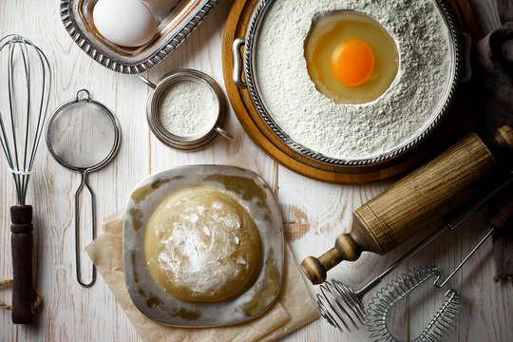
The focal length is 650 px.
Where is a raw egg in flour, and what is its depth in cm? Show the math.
Position in the image: (351, 57)
Opposite edges: (313, 25), (387, 88)
Apparent span = √((387 - 313)² + (88 - 25)²) = 97 px
Real span ≈ 8.7 cm
Distance = focal length · real span / apparent span = 650 · 8.7 / 97 = 58.3 cm
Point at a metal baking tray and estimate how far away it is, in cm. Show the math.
Position in the image: (256, 209)
Opposite edges: (138, 308), (267, 186)
Apparent span = √((267 - 138)² + (308 - 186)²) = 178 px
Real span ≈ 16.9 cm
Distance = focal length · real span / apparent span = 650 · 16.9 / 178 = 61.7 cm
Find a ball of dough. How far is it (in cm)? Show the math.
Position in the image: (201, 246)
Opposite edges: (158, 207), (247, 286)
Apparent span = √((247 - 158)² + (286 - 207)²) = 119 px
Real span ≈ 11.1 cm
Distance = focal length · real span / apparent span = 650 · 11.1 / 119 = 60.6 cm
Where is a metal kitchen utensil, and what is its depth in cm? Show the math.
Position in the image: (83, 150)
Opposite edges: (83, 89), (85, 285)
Apparent span = √((85 - 83)² + (285 - 89)²) = 196 px
Real span ≈ 19.2 cm
Distance = focal length · real span / apparent span = 650 · 19.2 / 196 = 63.7 cm
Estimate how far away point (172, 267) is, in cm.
60.0
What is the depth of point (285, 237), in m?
0.628
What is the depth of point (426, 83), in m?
0.572
